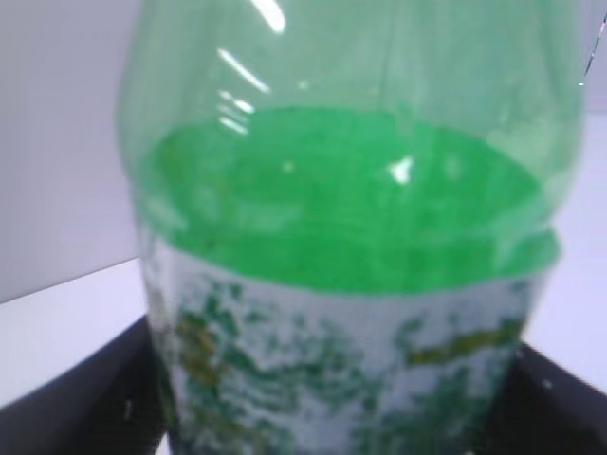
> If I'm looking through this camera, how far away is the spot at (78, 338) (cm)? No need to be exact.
Approximately 22 centimeters
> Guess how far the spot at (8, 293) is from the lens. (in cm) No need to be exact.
Approximately 25 centimeters
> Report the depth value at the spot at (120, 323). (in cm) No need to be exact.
Approximately 23 centimeters
